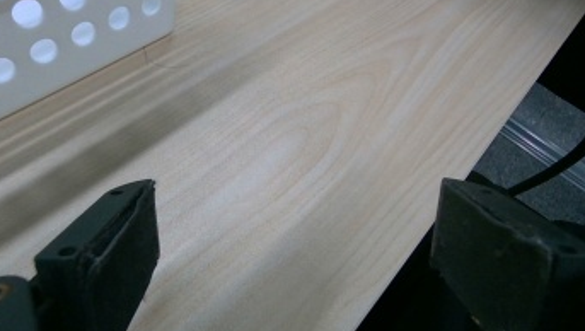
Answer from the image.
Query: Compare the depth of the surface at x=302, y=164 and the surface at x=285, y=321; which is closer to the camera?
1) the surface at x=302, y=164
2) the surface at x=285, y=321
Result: 2
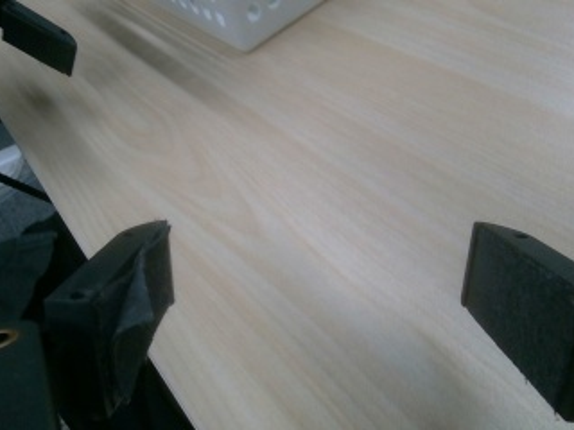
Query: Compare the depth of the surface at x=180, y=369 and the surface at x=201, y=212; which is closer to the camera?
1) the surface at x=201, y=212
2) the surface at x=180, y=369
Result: 2
